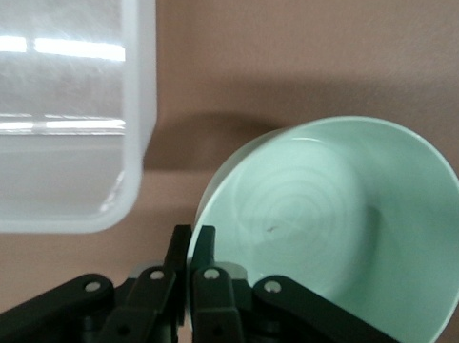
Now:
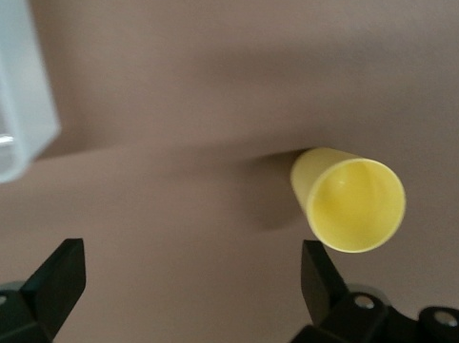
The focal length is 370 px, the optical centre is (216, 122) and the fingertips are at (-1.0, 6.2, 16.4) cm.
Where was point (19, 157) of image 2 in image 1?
[129, 179]
